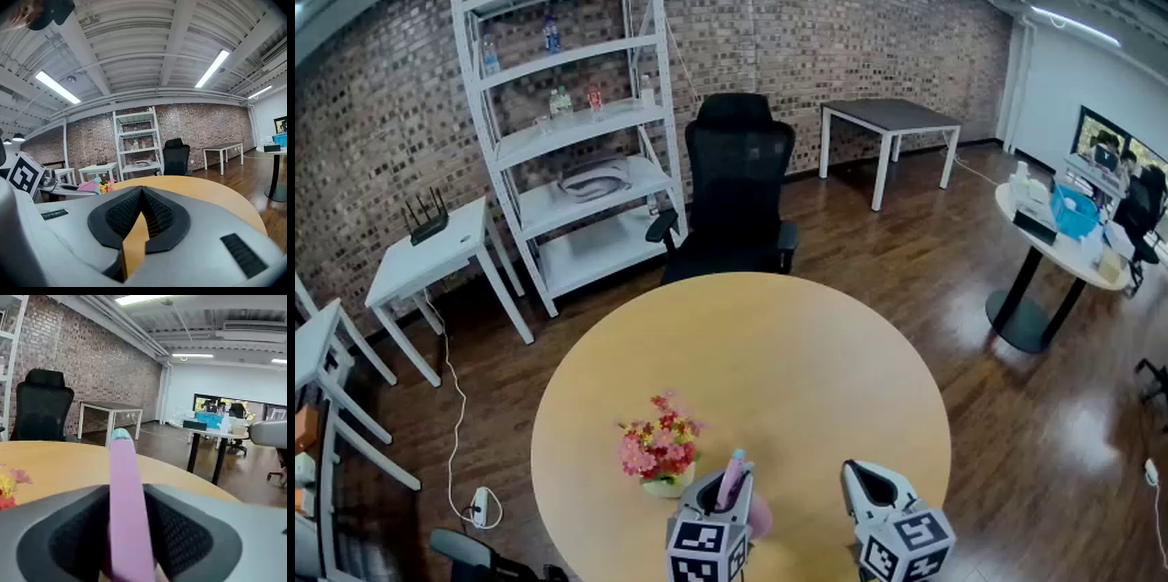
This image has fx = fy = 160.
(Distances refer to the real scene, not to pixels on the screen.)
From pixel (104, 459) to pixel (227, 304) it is 9.3 ft.
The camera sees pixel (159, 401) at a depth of 18.6 ft.
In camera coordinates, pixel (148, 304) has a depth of 7.9 ft.
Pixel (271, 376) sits 13.5 ft from the camera.
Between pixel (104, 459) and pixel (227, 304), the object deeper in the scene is pixel (227, 304).
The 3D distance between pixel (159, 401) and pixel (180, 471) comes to 16.8 ft.
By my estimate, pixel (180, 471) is 2.6 ft from the camera.
